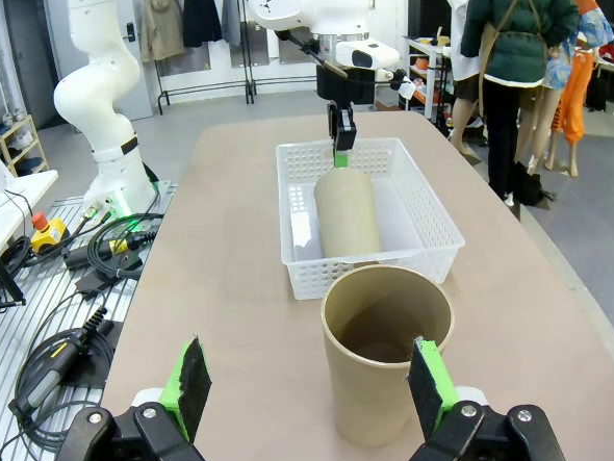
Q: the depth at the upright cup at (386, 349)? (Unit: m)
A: Around 0.30 meters.
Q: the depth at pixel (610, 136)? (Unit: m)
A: Around 2.99 meters.
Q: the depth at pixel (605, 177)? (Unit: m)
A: Around 2.33 meters.
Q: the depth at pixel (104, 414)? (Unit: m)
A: Around 0.08 meters.
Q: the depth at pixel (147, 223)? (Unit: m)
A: Around 0.84 meters.
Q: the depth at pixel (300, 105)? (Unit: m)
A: Around 3.60 meters.
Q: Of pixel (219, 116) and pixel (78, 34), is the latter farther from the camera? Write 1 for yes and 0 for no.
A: 0
